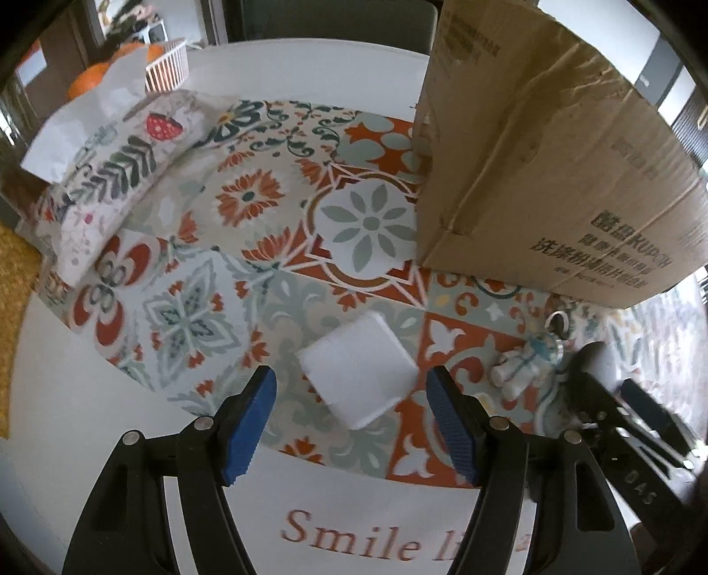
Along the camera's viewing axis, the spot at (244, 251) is six inches out.
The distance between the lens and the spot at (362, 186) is seven inches.
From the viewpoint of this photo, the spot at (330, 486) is five inches away.
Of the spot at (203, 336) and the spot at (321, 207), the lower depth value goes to the spot at (203, 336).
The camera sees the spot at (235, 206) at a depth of seven inches.
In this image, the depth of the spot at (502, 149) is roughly three inches.
